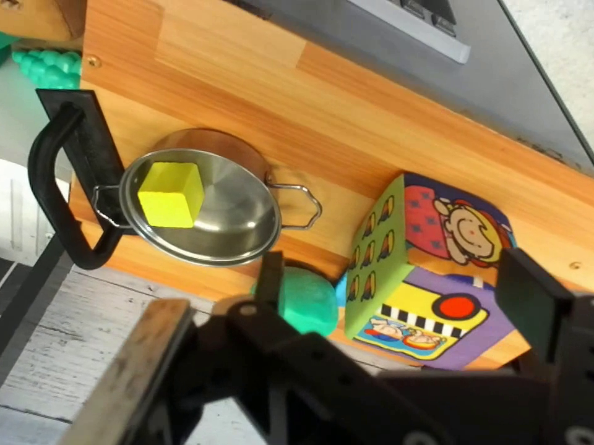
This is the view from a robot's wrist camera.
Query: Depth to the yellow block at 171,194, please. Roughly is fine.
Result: 11 inches
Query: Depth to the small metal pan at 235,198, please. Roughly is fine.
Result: 12 inches
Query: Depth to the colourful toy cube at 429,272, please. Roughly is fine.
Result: 9 inches
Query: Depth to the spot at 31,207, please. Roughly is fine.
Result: 14 inches
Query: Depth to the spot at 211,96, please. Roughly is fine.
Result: 10 inches
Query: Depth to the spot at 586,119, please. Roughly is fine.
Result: 34 inches
